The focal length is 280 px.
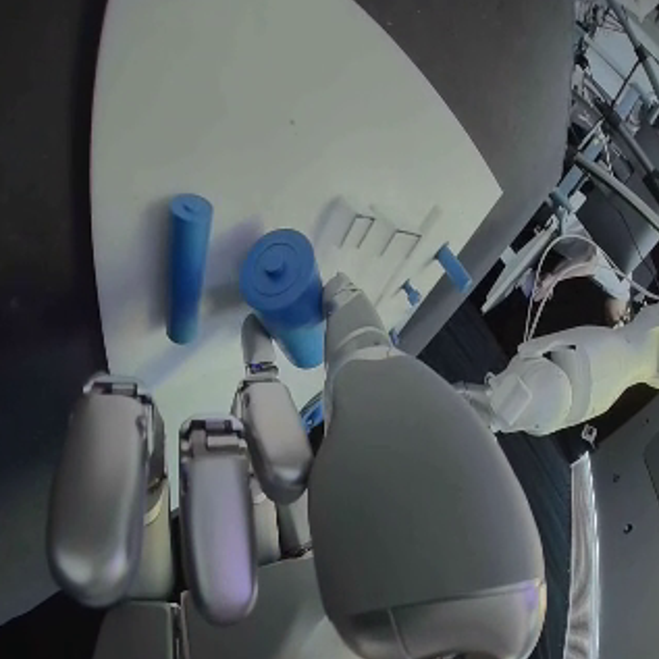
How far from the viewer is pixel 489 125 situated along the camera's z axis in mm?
185

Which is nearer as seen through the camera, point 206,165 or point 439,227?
point 206,165

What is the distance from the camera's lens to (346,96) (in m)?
0.102

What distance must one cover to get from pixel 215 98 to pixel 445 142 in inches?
5.83

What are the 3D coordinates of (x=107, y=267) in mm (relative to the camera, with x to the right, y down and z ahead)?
(-76, -21, 79)

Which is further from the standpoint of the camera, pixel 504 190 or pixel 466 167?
pixel 504 190

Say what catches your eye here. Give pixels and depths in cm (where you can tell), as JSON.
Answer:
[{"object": "short blue cylinder", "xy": [290, 296]}, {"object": "thin blue peg", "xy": [188, 267], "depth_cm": 8.9}]

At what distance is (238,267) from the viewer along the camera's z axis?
0.415 ft

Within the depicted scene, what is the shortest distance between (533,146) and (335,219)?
1.020 ft

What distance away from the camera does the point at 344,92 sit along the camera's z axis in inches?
3.94

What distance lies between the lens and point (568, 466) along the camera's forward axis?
2011mm

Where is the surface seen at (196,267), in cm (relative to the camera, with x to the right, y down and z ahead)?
(-4.6, -1.8, 9.1)

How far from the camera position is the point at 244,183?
10.0 centimetres

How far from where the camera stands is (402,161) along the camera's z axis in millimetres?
151

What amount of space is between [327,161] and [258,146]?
0.117 ft

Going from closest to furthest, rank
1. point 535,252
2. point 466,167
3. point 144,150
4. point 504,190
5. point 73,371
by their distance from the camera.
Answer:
point 144,150
point 73,371
point 466,167
point 504,190
point 535,252

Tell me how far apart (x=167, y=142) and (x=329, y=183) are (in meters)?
0.076

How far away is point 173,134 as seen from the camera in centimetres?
7.1
